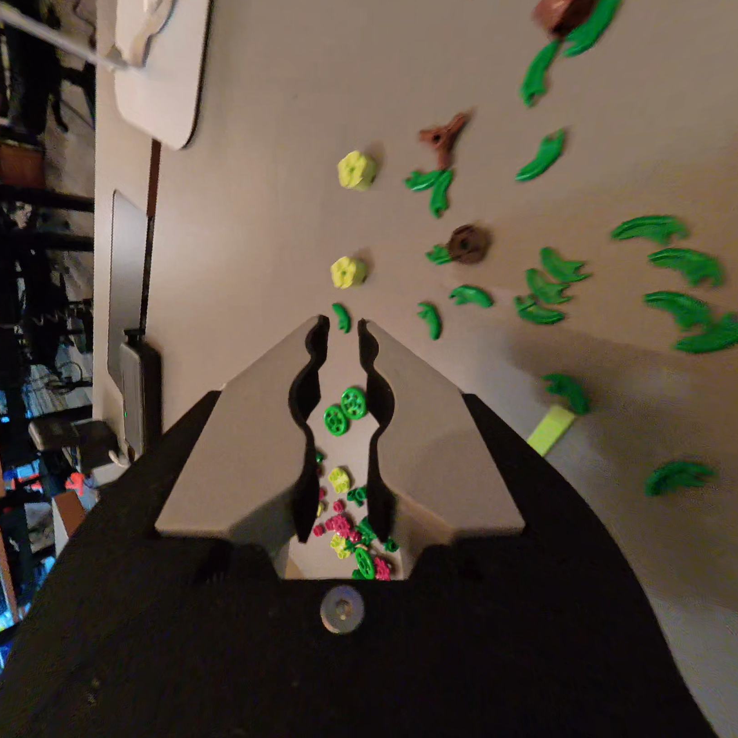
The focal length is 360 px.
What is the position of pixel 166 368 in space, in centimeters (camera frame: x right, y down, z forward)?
(-21.9, -0.1, 37.9)

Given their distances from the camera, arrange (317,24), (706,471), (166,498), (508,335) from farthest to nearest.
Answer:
(317,24) → (508,335) → (706,471) → (166,498)

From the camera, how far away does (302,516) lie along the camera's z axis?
0.246ft

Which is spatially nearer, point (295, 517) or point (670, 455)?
point (295, 517)

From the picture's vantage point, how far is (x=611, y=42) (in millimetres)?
120

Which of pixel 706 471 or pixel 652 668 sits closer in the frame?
pixel 652 668

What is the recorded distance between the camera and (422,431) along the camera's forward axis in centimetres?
8.6

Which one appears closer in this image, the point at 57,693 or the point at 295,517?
the point at 57,693

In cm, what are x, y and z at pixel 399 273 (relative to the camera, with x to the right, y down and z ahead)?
(1.4, -4.8, 18.4)

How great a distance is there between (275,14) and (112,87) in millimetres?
274

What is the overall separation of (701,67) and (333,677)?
0.173 metres

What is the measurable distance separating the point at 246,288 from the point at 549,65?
0.213 meters

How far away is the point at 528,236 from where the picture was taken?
0.145 meters

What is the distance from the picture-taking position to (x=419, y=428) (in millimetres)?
86

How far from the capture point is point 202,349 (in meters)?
0.323

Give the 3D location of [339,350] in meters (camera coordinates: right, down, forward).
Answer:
(-0.019, -0.011, 0.218)

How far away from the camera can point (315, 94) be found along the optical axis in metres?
0.198

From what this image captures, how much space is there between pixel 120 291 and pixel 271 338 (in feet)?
0.993

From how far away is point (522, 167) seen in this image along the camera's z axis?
0.142m

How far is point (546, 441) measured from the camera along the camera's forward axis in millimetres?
151

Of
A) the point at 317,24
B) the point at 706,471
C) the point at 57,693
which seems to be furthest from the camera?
the point at 317,24

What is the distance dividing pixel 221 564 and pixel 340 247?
17.7 cm

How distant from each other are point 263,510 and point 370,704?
33 mm
